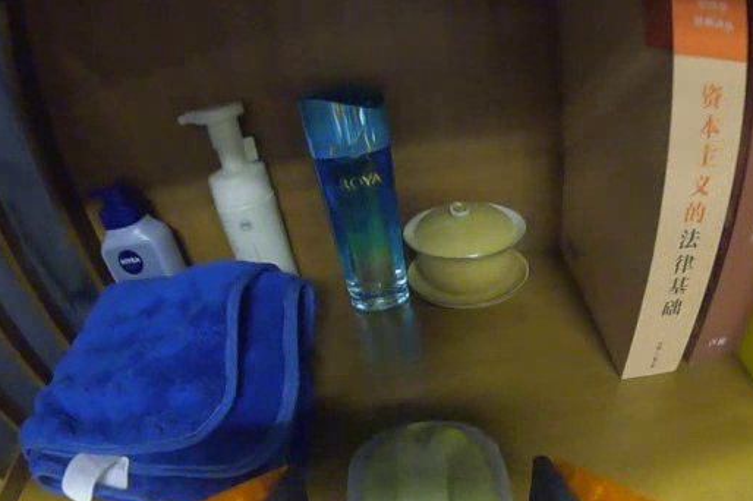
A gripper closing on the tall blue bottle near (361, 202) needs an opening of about five centimetres.
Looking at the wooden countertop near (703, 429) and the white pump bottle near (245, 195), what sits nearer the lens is the wooden countertop.
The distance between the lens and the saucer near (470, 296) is thirty-four centimetres.
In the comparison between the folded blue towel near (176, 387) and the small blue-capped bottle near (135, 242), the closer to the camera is the folded blue towel.
